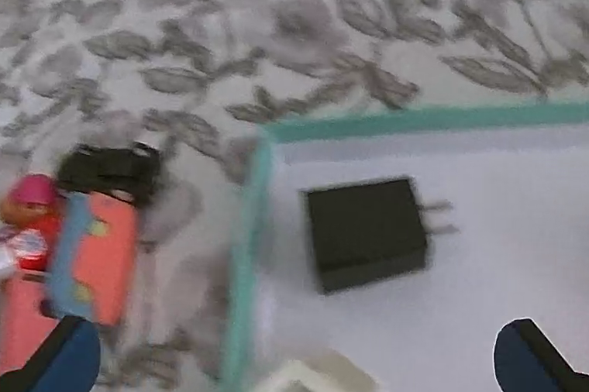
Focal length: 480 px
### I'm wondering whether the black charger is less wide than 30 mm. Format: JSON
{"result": false}

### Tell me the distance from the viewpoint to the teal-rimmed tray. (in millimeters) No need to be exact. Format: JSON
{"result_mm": 206}

